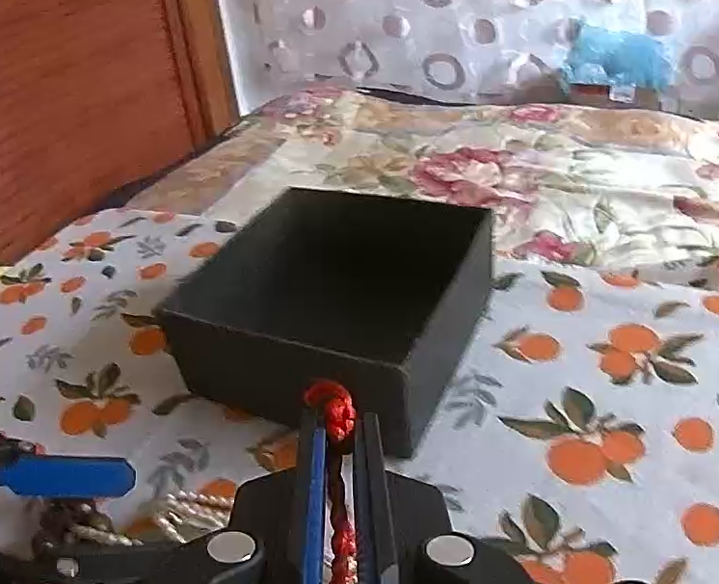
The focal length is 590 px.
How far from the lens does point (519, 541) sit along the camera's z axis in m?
0.209

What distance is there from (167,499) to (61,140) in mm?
1005

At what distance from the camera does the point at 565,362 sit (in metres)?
0.284

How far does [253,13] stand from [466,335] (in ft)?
7.343

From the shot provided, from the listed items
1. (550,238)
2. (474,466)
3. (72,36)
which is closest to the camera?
(474,466)

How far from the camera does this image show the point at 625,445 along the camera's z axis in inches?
9.34

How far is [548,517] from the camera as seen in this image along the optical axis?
0.707ft

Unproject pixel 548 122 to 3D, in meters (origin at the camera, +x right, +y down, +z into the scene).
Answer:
(0.434, -0.384, 1.272)

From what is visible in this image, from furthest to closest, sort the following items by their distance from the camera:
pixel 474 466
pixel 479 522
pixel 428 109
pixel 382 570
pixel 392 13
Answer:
1. pixel 392 13
2. pixel 428 109
3. pixel 474 466
4. pixel 479 522
5. pixel 382 570

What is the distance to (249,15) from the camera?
7.152ft

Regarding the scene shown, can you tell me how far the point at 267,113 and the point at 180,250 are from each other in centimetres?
111.6

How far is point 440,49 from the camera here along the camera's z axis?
201.1 cm

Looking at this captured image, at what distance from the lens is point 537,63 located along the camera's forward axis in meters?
1.922

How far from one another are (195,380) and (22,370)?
13.8cm

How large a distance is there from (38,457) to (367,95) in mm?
1409

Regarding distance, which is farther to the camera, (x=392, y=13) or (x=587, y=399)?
(x=392, y=13)

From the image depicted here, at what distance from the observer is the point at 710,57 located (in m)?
1.626

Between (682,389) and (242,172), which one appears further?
(242,172)

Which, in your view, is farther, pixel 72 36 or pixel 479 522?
pixel 72 36

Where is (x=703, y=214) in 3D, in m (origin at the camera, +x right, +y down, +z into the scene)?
(0.601, -0.133, 0.909)

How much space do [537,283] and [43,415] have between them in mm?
294

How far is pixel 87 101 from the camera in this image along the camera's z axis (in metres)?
1.074

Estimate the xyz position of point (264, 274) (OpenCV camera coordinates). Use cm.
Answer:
(-5.4, -1.0, 33.9)
